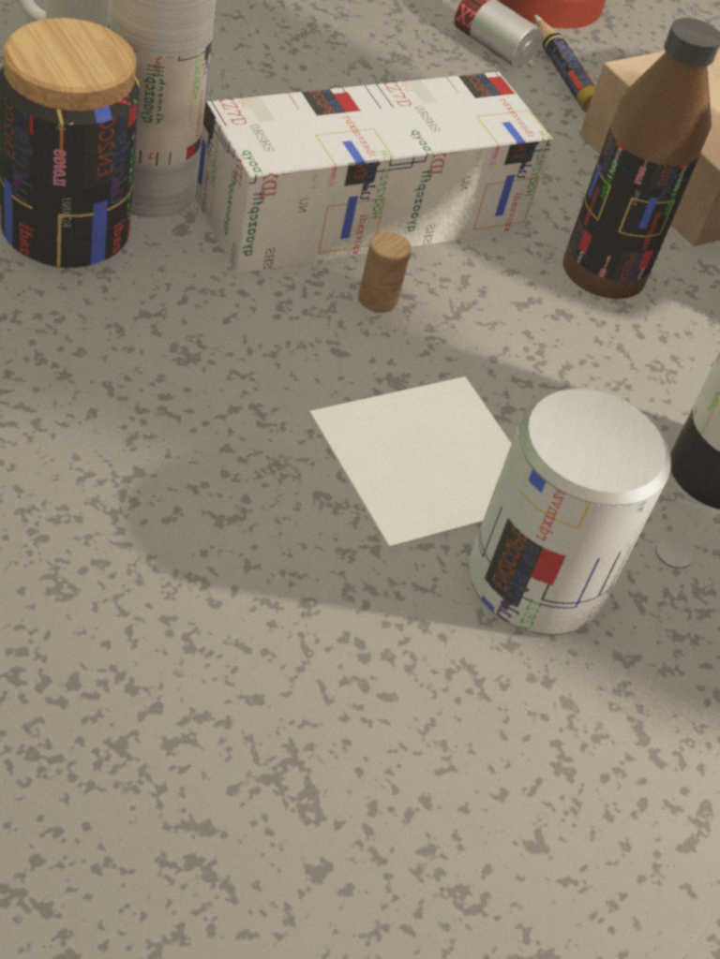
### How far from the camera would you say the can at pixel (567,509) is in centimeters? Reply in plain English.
The depth of the can at pixel (567,509) is 65.4 centimeters.

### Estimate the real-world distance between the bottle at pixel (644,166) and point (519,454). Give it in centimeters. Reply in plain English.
Going straight from the bottle at pixel (644,166) to point (519,454) covers 26.7 centimeters.

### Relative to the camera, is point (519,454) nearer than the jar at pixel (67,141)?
yep

